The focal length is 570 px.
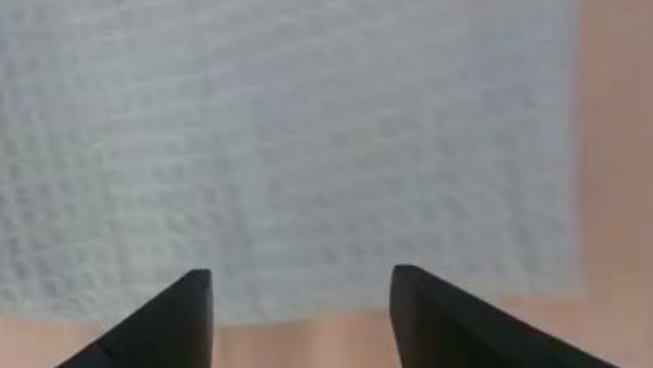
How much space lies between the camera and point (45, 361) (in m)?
0.197

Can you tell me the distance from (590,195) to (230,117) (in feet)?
0.322

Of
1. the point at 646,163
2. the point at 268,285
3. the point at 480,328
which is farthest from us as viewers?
the point at 268,285

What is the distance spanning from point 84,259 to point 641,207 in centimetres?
16.1

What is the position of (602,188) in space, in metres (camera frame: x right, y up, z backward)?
(0.069, -0.001, -0.157)

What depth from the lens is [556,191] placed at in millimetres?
159

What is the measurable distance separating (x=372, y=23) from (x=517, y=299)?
8.5cm

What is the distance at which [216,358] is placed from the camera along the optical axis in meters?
0.184

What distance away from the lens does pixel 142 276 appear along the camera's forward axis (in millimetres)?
180

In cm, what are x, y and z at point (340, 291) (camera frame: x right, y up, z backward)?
(0.4, -3.2, -17.3)

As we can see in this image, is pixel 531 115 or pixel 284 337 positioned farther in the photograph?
pixel 284 337

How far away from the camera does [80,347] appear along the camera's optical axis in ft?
0.634

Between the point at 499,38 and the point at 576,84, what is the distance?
0.022 metres

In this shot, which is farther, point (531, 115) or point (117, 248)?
point (117, 248)

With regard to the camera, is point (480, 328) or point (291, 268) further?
point (291, 268)

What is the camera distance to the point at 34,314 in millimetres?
185

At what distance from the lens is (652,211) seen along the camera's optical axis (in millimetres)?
155

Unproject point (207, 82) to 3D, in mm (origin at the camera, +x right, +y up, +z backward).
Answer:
(-35, 30, -166)

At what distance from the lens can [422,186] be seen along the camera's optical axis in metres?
0.163

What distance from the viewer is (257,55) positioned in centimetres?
16.2

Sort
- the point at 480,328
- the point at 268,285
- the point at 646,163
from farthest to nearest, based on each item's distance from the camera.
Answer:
the point at 268,285 > the point at 646,163 > the point at 480,328

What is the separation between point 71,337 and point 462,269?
135 mm
